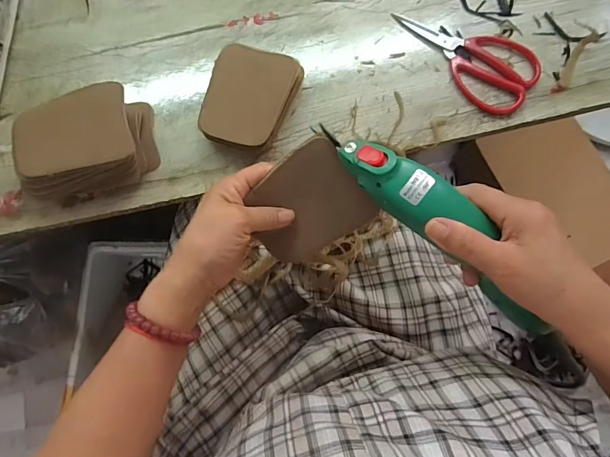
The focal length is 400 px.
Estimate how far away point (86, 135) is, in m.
0.39
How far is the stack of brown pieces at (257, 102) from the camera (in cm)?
45.8
